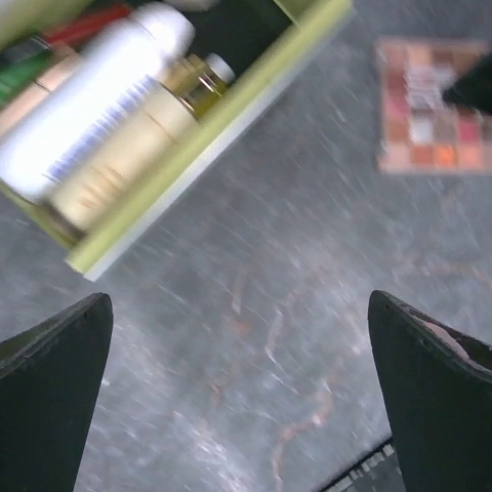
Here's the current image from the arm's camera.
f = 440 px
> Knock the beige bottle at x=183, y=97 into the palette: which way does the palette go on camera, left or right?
right
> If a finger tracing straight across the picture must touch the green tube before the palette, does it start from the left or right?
left
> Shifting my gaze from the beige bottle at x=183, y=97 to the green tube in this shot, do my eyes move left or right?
left
